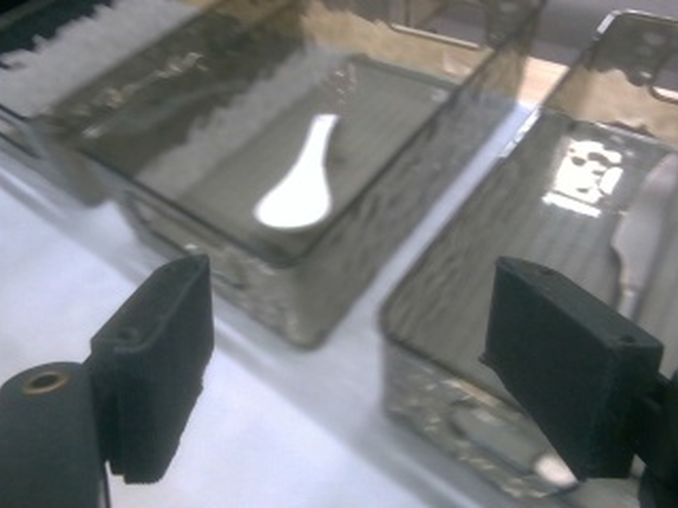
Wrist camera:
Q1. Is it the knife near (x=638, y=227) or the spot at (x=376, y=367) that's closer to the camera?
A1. The spot at (x=376, y=367).

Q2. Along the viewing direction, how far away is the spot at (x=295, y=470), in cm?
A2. 20.2 cm.

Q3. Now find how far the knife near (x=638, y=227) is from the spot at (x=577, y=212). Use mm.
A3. 32 mm.

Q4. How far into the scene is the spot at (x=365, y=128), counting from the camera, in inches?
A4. 13.6 in.

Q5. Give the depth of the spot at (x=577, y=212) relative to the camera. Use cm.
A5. 28.1 cm.

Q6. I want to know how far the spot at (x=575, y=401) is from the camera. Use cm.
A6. 7.7 cm.

